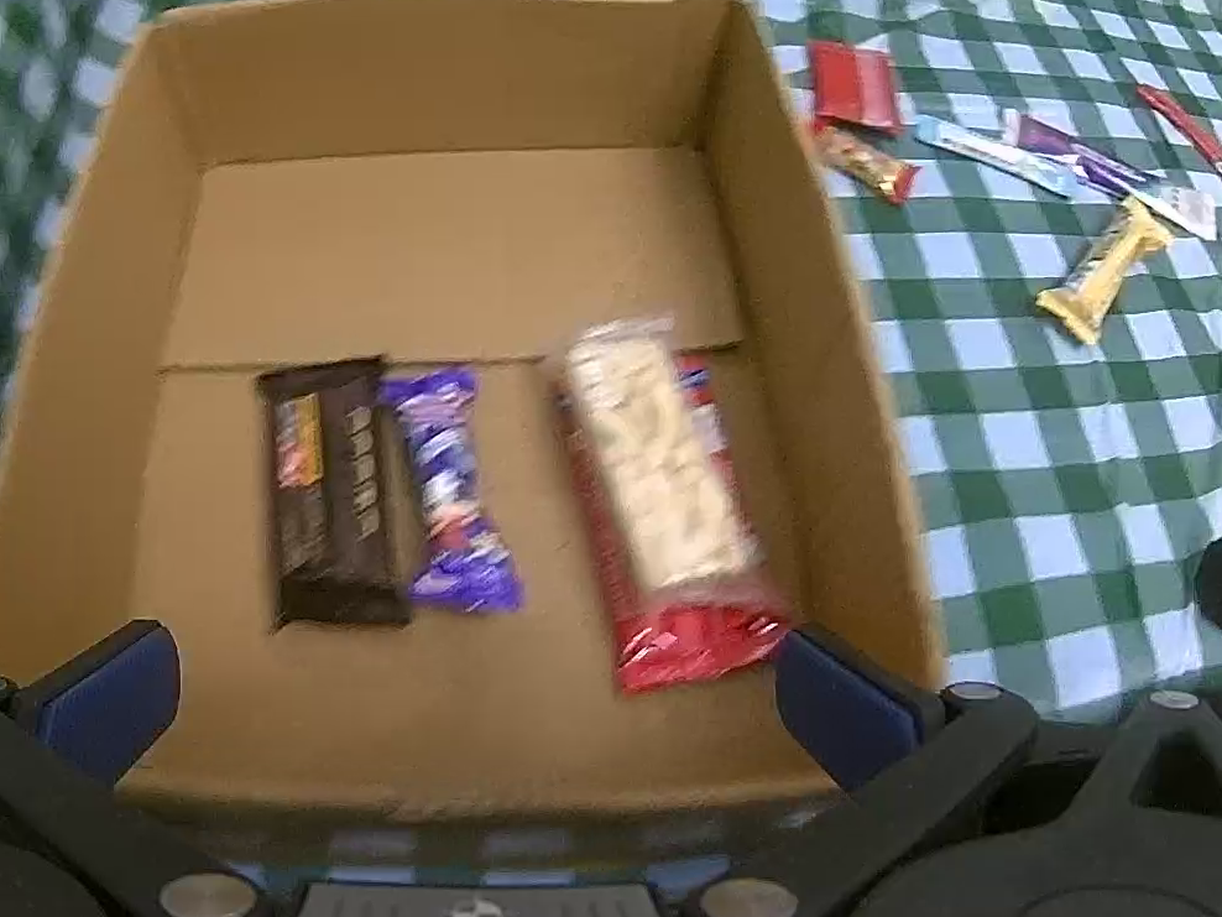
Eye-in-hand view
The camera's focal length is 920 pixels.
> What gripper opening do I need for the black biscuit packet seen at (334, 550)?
4.4 cm.
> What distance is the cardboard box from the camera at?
44.7 cm.
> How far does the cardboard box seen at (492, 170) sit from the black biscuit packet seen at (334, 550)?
21.5 cm.
